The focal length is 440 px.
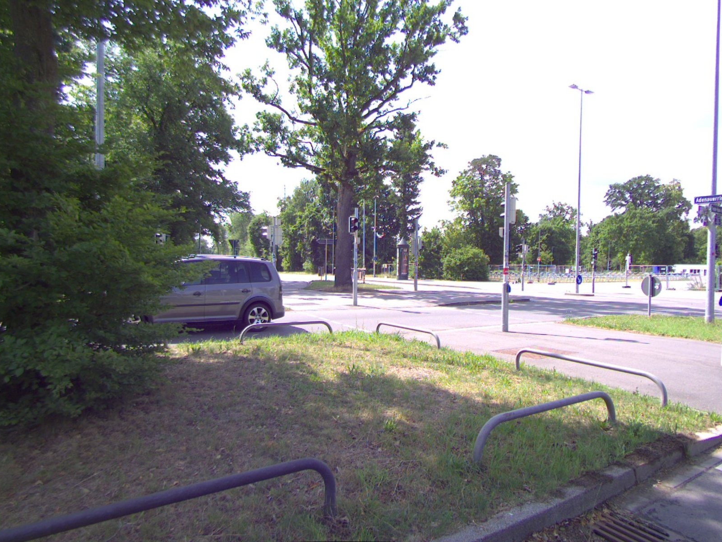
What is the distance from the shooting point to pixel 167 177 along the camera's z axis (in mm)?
30604

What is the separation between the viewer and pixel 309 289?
2296cm

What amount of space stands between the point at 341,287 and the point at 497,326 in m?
13.5

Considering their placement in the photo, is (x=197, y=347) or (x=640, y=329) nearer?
(x=197, y=347)

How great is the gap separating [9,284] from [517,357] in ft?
21.1

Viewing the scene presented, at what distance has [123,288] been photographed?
3800 mm

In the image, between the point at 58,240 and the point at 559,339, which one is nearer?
the point at 58,240

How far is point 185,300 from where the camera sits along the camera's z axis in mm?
9149

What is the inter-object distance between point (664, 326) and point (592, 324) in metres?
1.58

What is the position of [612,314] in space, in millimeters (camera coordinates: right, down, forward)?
(7328, 1210, 13216)

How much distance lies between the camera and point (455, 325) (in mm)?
11372

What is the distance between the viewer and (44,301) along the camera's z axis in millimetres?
3366

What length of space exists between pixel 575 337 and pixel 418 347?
13.0 ft

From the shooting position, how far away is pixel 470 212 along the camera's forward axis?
3180 inches

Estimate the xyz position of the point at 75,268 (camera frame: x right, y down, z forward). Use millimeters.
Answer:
(-2395, -25, 3649)

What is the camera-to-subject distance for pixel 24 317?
11.4 ft

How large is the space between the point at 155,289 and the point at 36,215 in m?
1.17

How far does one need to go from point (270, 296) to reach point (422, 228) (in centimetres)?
5257

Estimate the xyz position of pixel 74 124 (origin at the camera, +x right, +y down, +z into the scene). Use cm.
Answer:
(-230, -112, 350)

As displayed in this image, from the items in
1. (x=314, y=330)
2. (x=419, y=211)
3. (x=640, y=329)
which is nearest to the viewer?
(x=314, y=330)

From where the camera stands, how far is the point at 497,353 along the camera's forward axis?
24.6 feet

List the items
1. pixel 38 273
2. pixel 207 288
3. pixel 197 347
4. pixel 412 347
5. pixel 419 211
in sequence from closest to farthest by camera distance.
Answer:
pixel 38 273 → pixel 197 347 → pixel 412 347 → pixel 207 288 → pixel 419 211

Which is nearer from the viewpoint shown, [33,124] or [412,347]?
[33,124]
